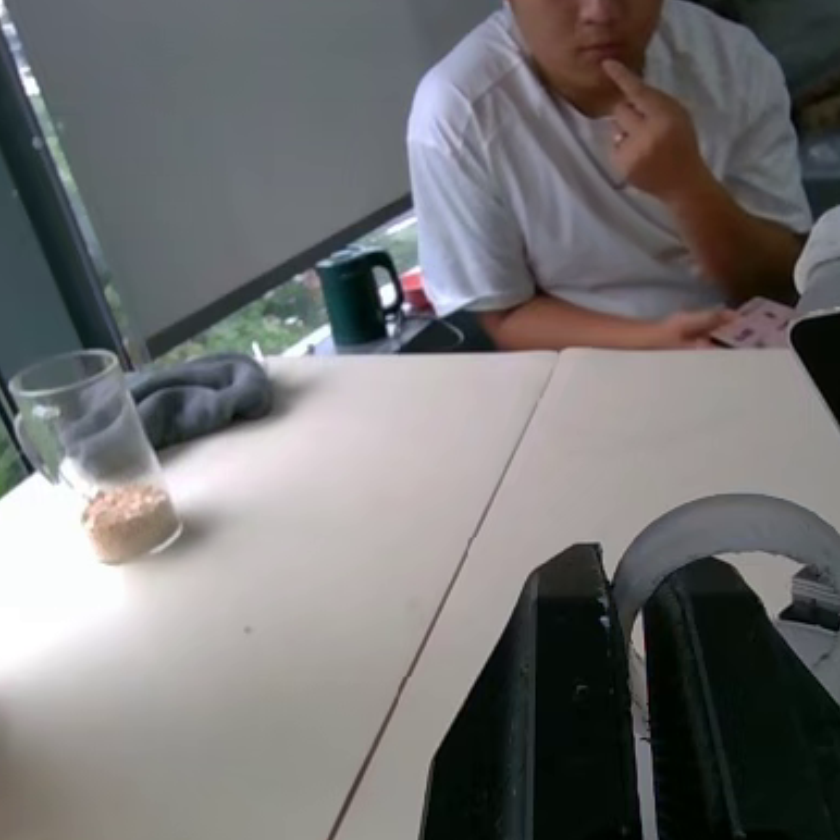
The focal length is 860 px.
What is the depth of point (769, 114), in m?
0.99
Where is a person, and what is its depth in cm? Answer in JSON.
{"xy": [590, 164], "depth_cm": 96.8}
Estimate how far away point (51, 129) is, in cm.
94.1
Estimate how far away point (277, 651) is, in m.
0.46
